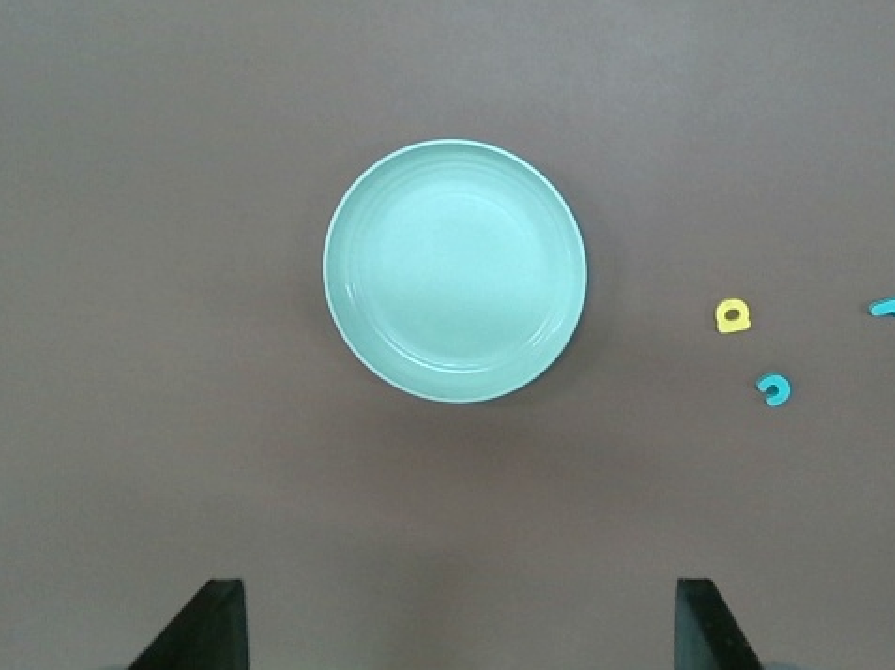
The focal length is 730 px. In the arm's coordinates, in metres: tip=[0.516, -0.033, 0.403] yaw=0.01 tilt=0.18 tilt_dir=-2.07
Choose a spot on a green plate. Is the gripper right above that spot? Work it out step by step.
Green plate: at (455, 273)
Spot straight below the gripper: (541, 270)
Gap right in the picture ≈ -0.067 m
Gap up in the picture ≈ -0.001 m
Picture right, in the arm's axes = (cos(yaw), sin(yaw)) = (cos(0.01), sin(0.01)) = (1.000, 0.010)
Picture up, in the arm's axes = (-sin(yaw), cos(yaw)) = (-0.010, 1.000)
Move = gap right × picture right + gap up × picture up = -0.067 × (1.000, 0.010) + (-0.001) × (-0.010, 1.000) = (-0.067, -0.002) m
Target = tip + move = (0.516, -0.033) + (-0.067, -0.002) = (0.449, -0.035) m
Distance to move = √((-0.067)² + (-0.002)²) = 0.067 m
Lined up (within 0.02 m)? 0.067 ≥ 0.02, so no
